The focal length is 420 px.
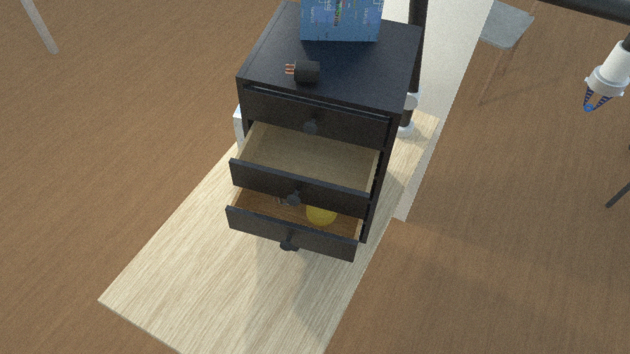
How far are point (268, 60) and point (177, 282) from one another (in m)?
0.60

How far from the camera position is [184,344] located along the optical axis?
970 millimetres

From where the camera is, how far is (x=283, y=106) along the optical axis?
0.80 m

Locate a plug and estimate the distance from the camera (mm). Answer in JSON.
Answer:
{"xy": [304, 71], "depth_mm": 764}

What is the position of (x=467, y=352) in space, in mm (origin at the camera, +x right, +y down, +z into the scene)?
(653, 752, 1805)

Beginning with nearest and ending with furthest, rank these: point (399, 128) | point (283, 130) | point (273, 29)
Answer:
point (273, 29), point (283, 130), point (399, 128)

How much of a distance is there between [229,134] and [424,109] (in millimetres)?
1290

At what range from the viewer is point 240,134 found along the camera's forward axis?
1.24 m

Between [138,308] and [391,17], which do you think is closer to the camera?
[138,308]

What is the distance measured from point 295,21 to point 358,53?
0.543ft

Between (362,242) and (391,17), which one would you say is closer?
(362,242)

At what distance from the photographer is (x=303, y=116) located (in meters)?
0.80

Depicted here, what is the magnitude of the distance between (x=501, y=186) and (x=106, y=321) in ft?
6.83

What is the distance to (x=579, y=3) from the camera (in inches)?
35.66

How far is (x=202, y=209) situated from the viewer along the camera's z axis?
1.19m

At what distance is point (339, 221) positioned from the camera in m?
0.94

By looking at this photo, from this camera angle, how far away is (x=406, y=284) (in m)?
1.98

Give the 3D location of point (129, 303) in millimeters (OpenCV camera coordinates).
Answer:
(-450, 305, 1022)
